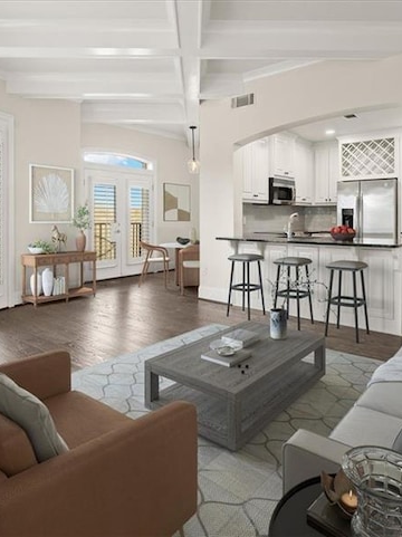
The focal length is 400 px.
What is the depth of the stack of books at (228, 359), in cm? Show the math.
Edge pixels: (200, 357), (251, 355)
Real span ≈ 32.5 cm
Span in pixels = sqrt((251 - 200)^2 + (357 - 355)^2) = 51 px
Depth = focal length * real span / span in pixels = 400 * 32.5 / 51 = 254.9 cm
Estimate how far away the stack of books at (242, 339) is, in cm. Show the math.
Edge pixels: (223, 334), (257, 341)
Real span ≈ 24.8 cm
Span in pixels = sqrt((257 - 223)^2 + (341 - 334)^2) = 35 px
Depth = focal length * real span / span in pixels = 400 * 24.8 / 35 = 283.4 cm
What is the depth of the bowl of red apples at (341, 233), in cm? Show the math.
Edge pixels: (330, 233), (356, 233)
Real span ≈ 32.6 cm
Span in pixels = 356 - 330 = 26 px
Depth = focal length * real span / span in pixels = 400 * 32.6 / 26 = 501.5 cm
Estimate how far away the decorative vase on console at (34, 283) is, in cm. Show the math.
Edge pixels: (35, 272), (35, 296)
Real span ≈ 35.6 cm
Span in pixels = 296 - 272 = 24 px
Depth = focal length * real span / span in pixels = 400 * 35.6 / 24 = 593.3 cm
